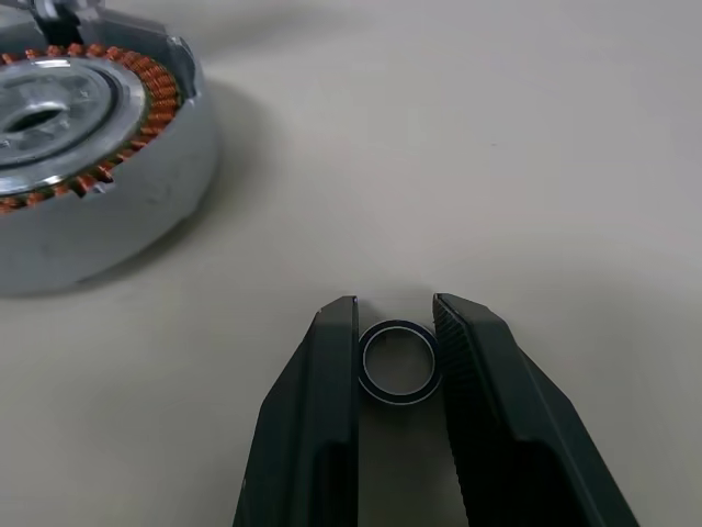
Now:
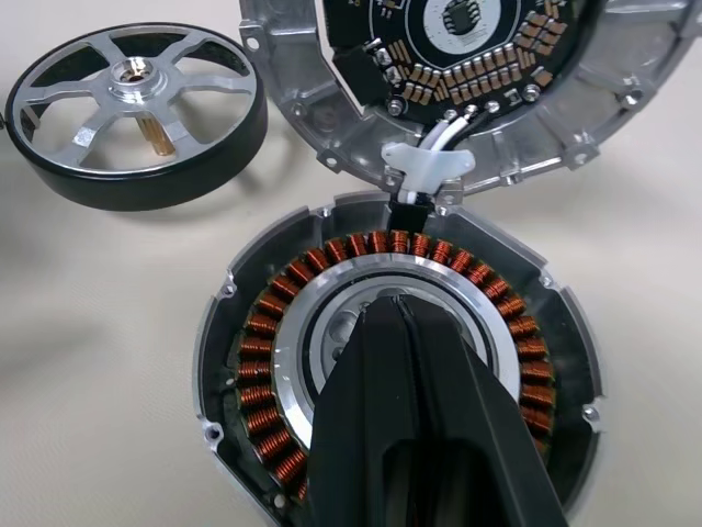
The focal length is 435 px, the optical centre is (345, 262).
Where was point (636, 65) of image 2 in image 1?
out of view
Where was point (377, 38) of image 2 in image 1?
out of view
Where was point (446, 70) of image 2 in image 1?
out of view
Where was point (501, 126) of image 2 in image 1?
out of view
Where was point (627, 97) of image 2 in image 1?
out of view
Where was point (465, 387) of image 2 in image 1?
on the gripper
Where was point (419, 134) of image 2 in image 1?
out of view
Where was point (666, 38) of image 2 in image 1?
out of view
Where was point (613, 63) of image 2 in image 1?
out of view
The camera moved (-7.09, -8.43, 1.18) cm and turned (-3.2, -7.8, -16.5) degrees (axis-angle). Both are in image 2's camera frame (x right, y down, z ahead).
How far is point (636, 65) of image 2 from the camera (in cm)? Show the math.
In image 1: out of view, so can't triangulate
Estimated depth ≈ 8.9 cm
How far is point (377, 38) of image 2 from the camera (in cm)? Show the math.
In image 1: out of view, so can't triangulate
Estimated depth ≈ 9.5 cm
